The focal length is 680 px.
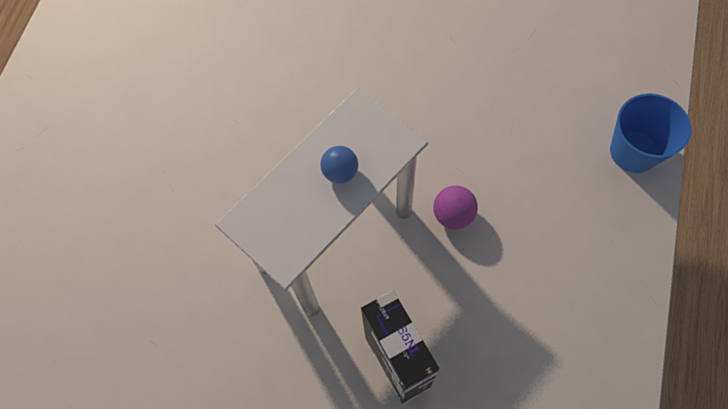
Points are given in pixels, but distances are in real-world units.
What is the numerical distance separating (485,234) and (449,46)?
295 mm

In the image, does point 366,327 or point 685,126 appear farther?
point 685,126

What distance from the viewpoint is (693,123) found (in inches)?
76.27

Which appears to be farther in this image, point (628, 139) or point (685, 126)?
point (628, 139)

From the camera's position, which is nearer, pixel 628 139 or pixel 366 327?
pixel 366 327

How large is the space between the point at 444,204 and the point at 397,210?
65 millimetres

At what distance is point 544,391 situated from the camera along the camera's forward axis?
2.662 feet

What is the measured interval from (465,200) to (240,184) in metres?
0.304

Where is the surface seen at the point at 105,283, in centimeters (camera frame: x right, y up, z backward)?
(-33.4, -10.3, -87.8)

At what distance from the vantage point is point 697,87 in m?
1.980

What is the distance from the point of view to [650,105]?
885 mm

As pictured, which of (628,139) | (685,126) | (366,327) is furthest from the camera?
(628,139)

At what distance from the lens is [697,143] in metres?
1.913

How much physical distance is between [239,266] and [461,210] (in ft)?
0.966

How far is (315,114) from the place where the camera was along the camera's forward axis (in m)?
0.962

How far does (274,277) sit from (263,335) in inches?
7.42

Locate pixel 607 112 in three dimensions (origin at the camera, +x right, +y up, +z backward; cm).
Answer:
(33.9, 12.8, -94.9)

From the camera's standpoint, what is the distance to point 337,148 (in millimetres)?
696

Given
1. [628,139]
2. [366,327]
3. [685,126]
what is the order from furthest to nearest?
[628,139] → [685,126] → [366,327]

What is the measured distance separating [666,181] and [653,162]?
0.208ft

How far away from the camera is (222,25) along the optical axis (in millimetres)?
1024

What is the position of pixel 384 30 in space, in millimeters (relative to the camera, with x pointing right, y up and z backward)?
(30, 259, -1012)

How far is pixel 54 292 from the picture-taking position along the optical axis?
2.875 ft
